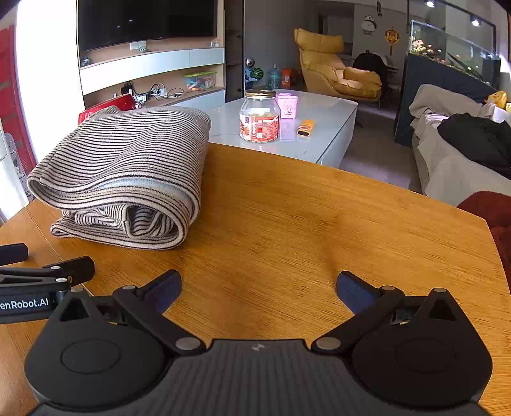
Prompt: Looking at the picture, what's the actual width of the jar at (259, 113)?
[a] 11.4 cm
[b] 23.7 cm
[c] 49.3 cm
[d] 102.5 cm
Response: [a] 11.4 cm

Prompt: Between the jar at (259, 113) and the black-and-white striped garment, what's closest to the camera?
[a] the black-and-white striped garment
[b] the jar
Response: [a] the black-and-white striped garment

